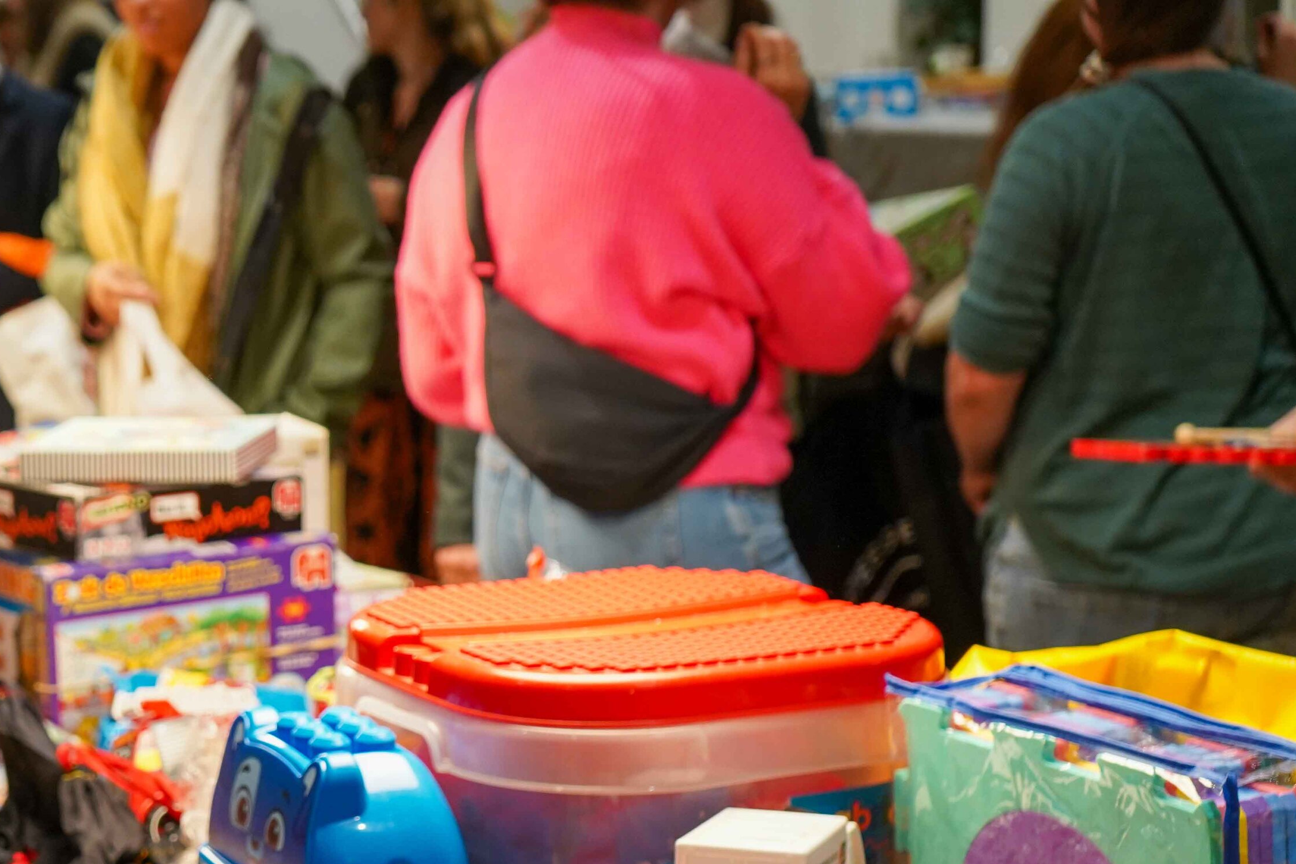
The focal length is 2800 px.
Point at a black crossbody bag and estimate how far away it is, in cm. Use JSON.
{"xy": [585, 395], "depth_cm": 293.8}
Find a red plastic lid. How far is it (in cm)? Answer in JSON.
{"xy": [640, 647], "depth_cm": 194.3}
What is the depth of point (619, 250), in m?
2.818
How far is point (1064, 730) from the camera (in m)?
1.798
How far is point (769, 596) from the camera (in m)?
2.126
